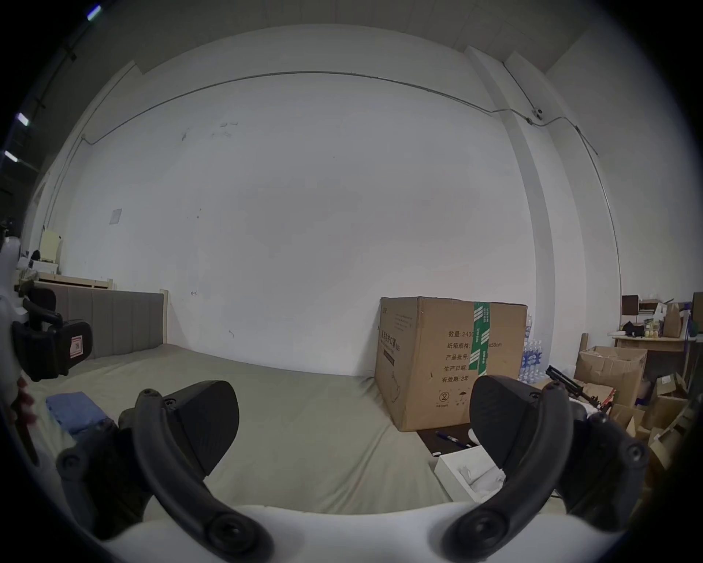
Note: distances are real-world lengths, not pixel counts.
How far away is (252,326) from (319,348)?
0.44 m

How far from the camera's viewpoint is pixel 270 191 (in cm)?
127.3

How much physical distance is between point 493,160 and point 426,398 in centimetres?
211.2

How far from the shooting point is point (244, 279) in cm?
120.6

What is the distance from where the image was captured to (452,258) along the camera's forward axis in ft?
4.37

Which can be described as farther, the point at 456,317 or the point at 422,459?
the point at 456,317

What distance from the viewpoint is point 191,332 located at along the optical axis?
44.59 inches

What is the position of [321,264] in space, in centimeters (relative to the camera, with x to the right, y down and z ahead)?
(-18.0, -10.6, 125.5)

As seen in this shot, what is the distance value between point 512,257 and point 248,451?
2017 mm

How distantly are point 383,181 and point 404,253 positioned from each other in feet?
1.75

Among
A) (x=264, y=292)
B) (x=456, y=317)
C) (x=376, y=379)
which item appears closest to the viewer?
(x=456, y=317)

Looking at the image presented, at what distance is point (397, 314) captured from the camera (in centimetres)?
89.9

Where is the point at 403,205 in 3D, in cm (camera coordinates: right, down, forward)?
(35.6, -52.2, 133.5)

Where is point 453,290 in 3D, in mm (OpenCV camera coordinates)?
(694, 61, 1311)

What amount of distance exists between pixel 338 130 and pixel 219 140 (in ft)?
3.37

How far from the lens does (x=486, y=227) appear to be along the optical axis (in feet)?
4.54

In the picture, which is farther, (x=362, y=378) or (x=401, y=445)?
(x=362, y=378)

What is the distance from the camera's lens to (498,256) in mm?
1374

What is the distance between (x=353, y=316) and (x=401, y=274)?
1.312ft

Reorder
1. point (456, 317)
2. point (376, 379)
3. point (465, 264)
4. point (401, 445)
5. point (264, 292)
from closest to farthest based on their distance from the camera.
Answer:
point (401, 445) < point (456, 317) < point (376, 379) < point (264, 292) < point (465, 264)

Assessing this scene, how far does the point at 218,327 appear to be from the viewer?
1.16 meters

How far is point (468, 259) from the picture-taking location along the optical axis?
1.34 metres
